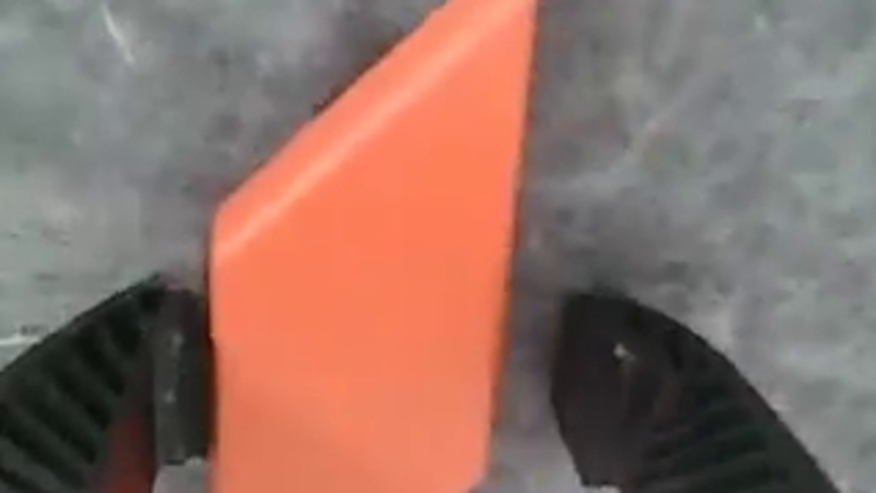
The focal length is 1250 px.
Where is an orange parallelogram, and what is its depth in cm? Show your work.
Position in the image: (370, 304)
Opposite edges: (210, 297), (504, 328)
Span in the image = sqrt((504 - 210)^2 + (328 - 297)^2) = 296 px
Real span: about 2.5 cm
Depth = focal length * real span / span in the image = 1250 * 2.5 / 296 = 10.6 cm
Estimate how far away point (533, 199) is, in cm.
10.5
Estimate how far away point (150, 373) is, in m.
0.105
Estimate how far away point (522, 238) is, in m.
0.106
